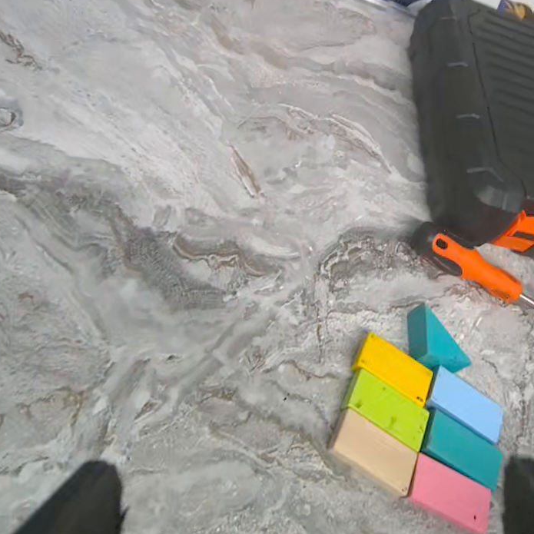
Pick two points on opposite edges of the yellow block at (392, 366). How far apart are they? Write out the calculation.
True size ≈ 6.2 cm
Opposite edges: (360, 349), (430, 388)
Apparent size = √((430 - 360)² + (388 - 349)²) = 80 px
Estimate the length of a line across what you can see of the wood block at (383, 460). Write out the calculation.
True size ≈ 6.2 cm
Opposite edges: (337, 428), (411, 479)
Apparent size = √((411 - 337)² + (479 - 428)²) = 90 px
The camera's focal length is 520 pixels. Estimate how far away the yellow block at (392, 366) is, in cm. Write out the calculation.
Distance from the camera = focal length × true size / apparent size = 520 × 6.2 / 80 = 40.3 cm
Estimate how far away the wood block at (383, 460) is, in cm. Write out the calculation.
Distance from the camera = focal length × true size / apparent size = 520 × 6.2 / 90 = 35.8 cm
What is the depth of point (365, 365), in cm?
39.3
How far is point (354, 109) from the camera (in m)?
0.547
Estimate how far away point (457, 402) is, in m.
0.403
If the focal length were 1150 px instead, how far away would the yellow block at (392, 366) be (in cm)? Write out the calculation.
Distance from the camera = focal length × true size / apparent size = 1150 × 6.2 / 80 = 89.1 cm
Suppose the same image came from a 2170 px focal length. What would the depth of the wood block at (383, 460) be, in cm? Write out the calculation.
Distance from the camera = focal length × true size / apparent size = 2170 × 6.2 / 90 = 149.5 cm
